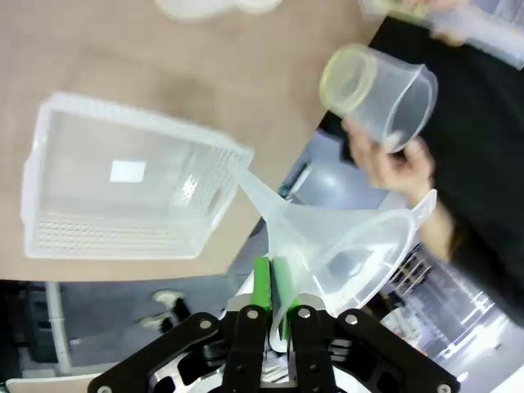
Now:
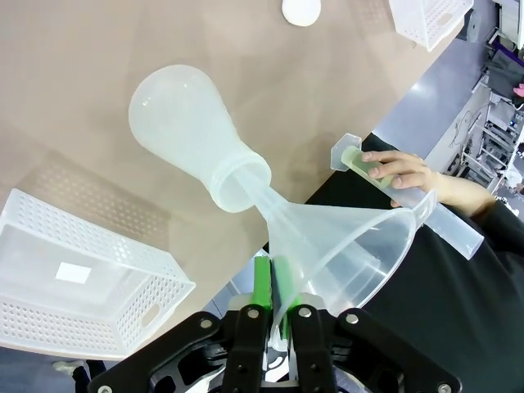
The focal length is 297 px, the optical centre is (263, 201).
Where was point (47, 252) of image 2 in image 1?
[98, 152]
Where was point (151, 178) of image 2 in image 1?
[187, 51]
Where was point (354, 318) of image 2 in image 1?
on the gripper
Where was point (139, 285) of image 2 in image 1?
[199, 175]
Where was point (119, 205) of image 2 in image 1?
[161, 85]
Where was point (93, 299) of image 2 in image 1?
[154, 199]
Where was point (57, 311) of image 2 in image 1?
[119, 221]
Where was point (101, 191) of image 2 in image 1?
[140, 74]
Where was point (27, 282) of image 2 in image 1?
[83, 193]
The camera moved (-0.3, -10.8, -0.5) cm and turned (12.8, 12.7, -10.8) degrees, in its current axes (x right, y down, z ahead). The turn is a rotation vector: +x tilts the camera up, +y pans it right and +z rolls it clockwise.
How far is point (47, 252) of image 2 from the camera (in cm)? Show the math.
In image 1: (98, 152)
Lens distortion: too large to triangulate
Depth by eye ~ 31.6 cm
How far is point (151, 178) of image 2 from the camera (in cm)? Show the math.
In image 1: (187, 51)
Lens distortion: too large to triangulate
Depth by eye ~ 35.5 cm
